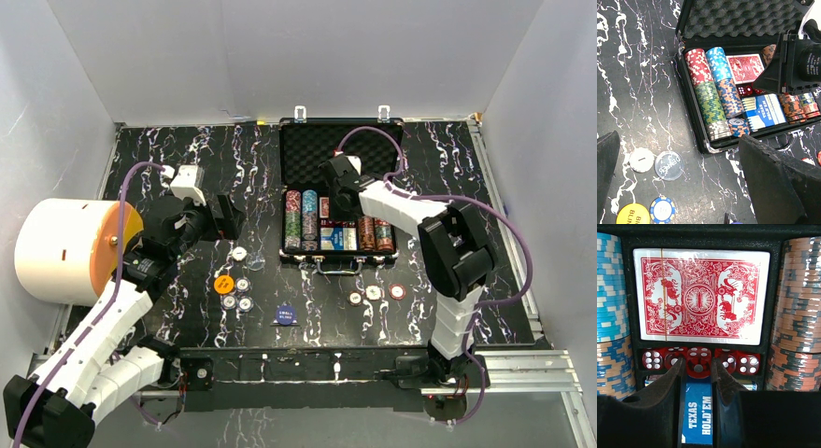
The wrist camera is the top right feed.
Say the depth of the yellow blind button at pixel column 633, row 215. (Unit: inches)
11.8in
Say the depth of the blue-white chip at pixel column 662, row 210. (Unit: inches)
12.4in
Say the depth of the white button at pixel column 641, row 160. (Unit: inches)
12.8in
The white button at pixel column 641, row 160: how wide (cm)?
3.9cm
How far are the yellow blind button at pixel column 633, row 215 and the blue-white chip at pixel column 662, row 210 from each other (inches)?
1.8in
